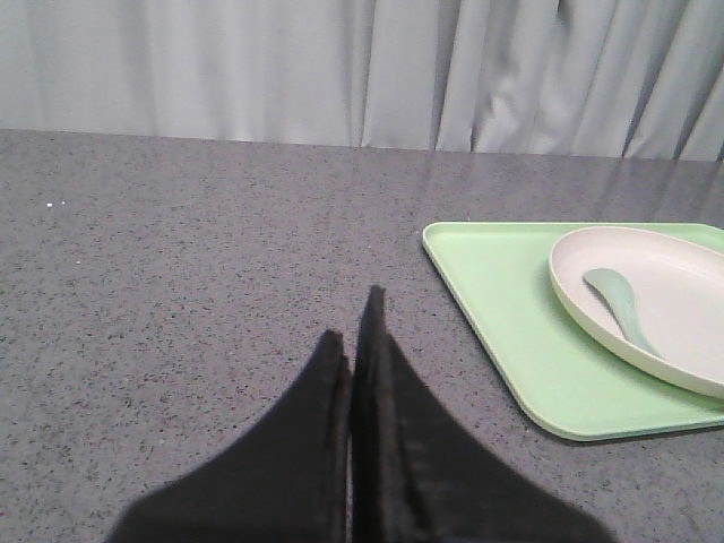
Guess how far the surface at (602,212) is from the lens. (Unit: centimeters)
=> 67.3 cm
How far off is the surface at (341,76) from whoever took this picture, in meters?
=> 0.699 m
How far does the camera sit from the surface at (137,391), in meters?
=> 0.342 m
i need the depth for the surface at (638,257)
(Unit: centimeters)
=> 55.6 cm
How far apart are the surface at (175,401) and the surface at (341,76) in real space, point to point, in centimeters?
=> 48.1 cm
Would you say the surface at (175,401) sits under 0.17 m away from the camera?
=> no
